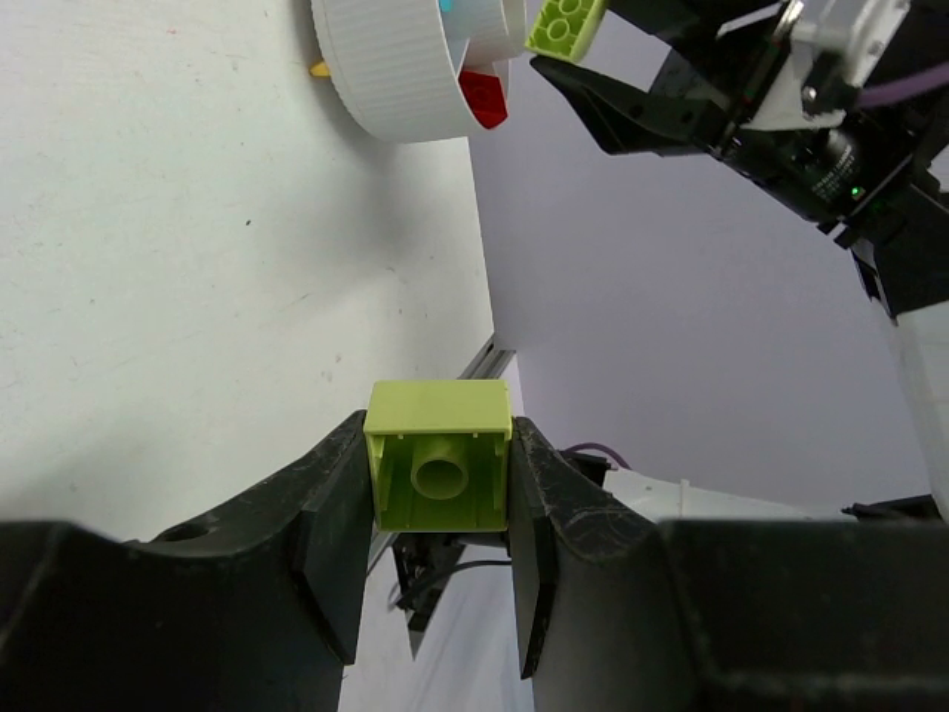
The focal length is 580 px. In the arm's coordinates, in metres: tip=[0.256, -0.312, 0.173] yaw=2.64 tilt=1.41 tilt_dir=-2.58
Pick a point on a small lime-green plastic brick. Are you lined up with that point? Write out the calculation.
Small lime-green plastic brick: pixel (436, 433)
Spot straight below the gripper: (18, 430)
Gap right in the image: about -0.018 m (measured parallel to the ground, though from here the point appears right of the landing spot)
Gap up in the image: about -0.002 m
Image right, in the arm's axes = (cos(yaw), sin(yaw)) = (cos(2.64), sin(2.64)) = (-0.877, 0.481)
Image up, in the arm's axes = (-sin(yaw), cos(yaw)) = (-0.481, -0.877)
Move = gap right * image right + gap up * image up = -0.018 * (-0.877, 0.481) + (-0.002) * (-0.481, -0.877) = (0.017, -0.007) m
Target = tip + move = (0.256, -0.312) + (0.017, -0.007) = (0.273, -0.319) m
Distance to move = sqrt(0.017^2 + (-0.007)^2) = 0.018 m
Lined up (within 0.02 m)? 0.018 < 0.02, so yes
